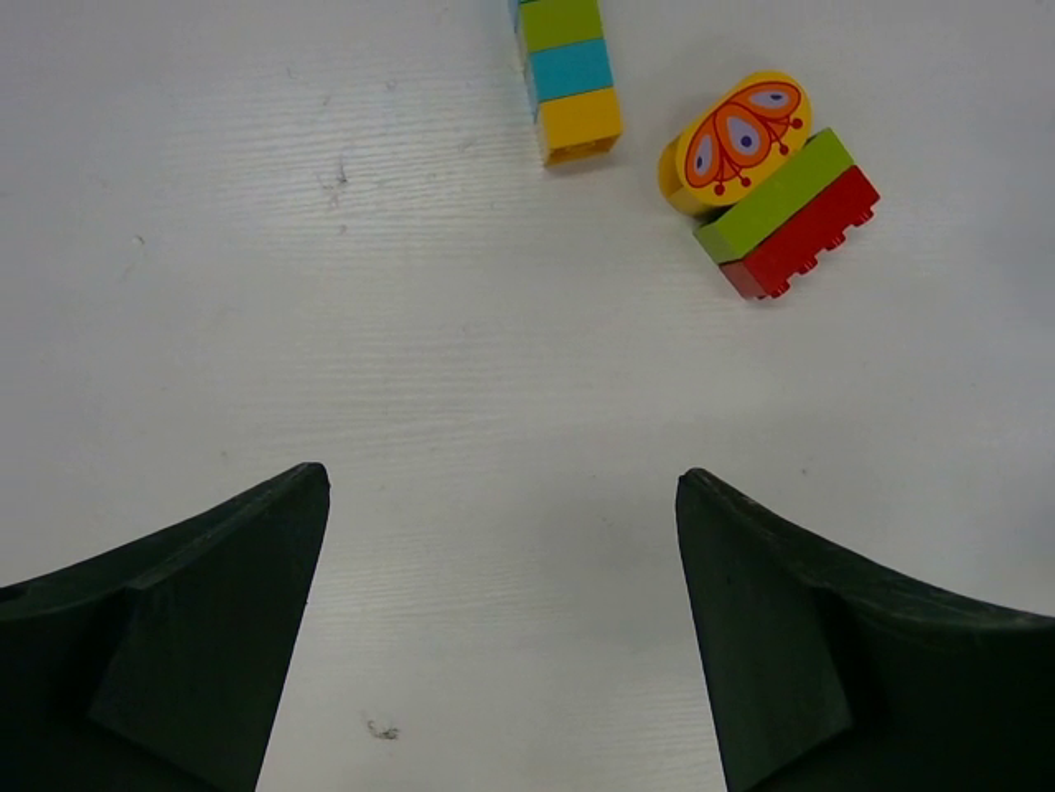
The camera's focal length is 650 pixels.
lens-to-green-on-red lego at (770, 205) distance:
27 centimeters
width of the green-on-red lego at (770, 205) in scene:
2 centimeters
